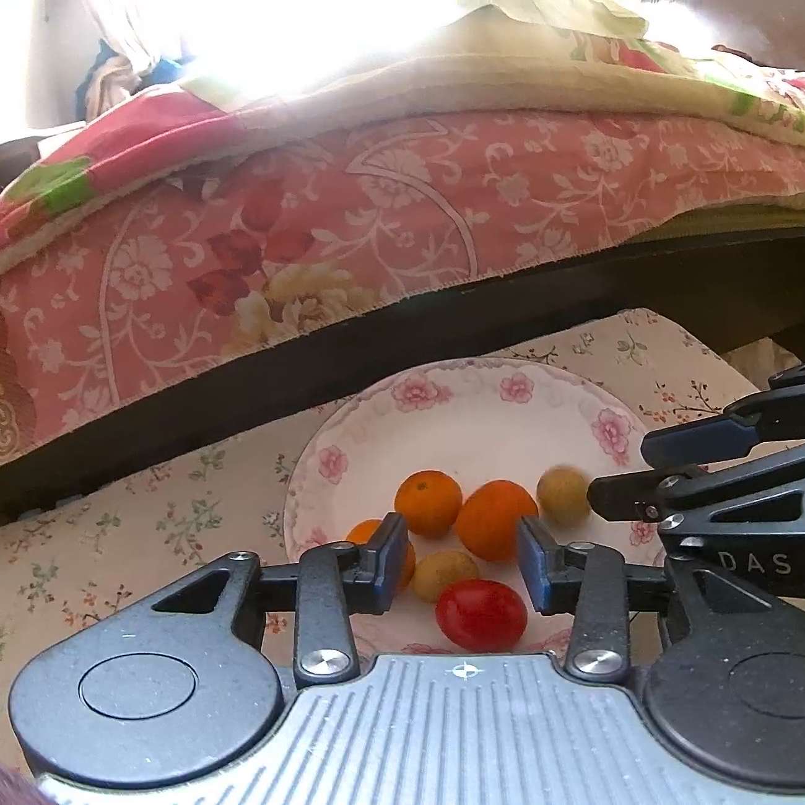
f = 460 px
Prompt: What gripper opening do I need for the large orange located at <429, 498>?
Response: I'd estimate 3.0 centimetres.

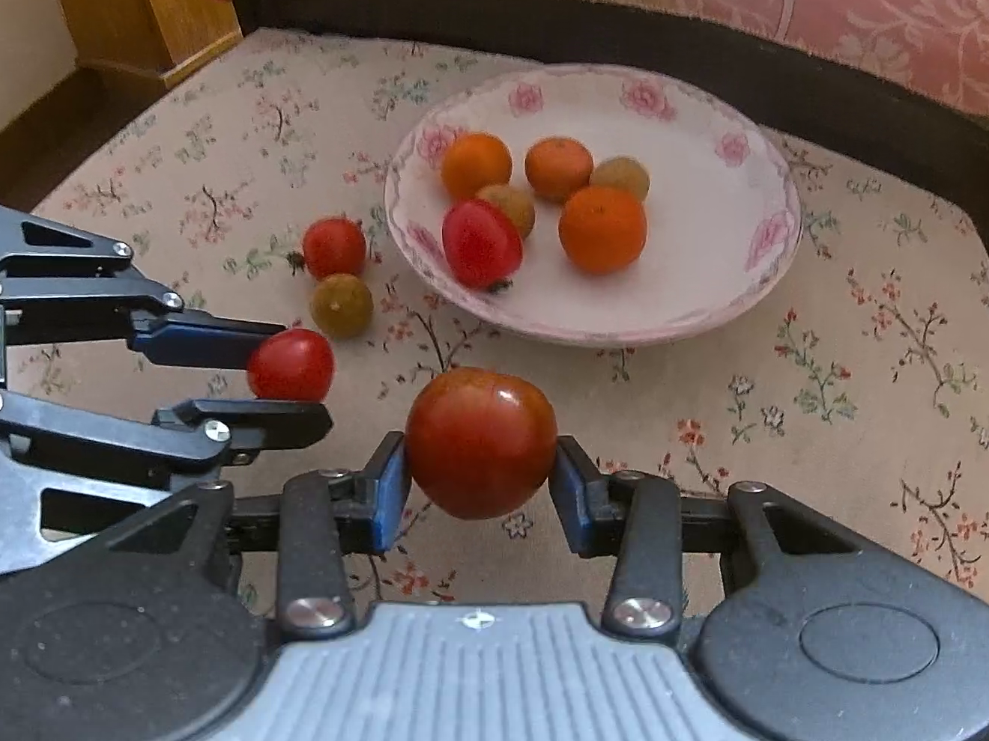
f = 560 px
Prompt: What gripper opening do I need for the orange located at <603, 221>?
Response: I'd estimate 3.5 centimetres.

